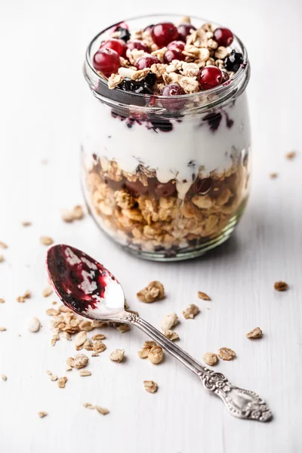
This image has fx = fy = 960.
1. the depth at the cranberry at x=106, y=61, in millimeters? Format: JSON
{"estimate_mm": 422}
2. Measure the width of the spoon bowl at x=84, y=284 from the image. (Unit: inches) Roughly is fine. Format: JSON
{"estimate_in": 1}
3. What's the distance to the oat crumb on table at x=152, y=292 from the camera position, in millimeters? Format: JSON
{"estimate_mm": 444}
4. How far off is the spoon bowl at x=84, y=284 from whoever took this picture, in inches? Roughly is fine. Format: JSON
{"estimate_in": 17}
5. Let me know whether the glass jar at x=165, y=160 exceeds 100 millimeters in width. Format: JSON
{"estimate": false}
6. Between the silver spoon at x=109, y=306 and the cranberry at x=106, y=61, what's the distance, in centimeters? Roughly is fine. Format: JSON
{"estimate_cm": 11}
